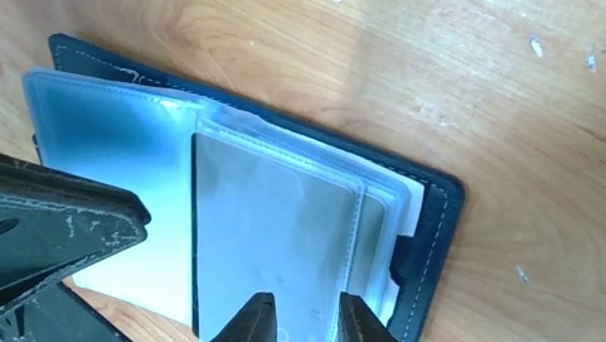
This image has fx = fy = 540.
Measure how far the grey credit card at x=276, y=216 is from the gripper's fingertips. Report lengths in cm.
2.5
